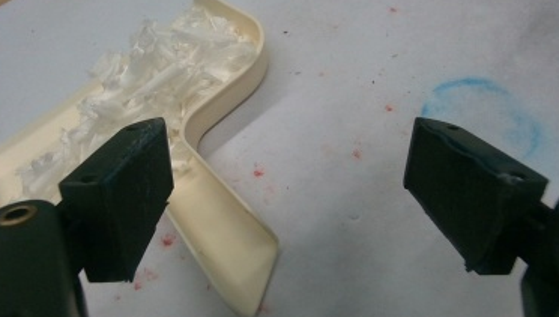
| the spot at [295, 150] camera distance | 156 mm. |
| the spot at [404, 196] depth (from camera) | 134 mm. |
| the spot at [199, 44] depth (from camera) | 167 mm. |
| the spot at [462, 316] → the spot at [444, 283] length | 11 mm. |
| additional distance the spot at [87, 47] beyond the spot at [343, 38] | 53 mm. |
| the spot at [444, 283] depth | 115 mm. |
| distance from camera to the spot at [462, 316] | 109 mm. |
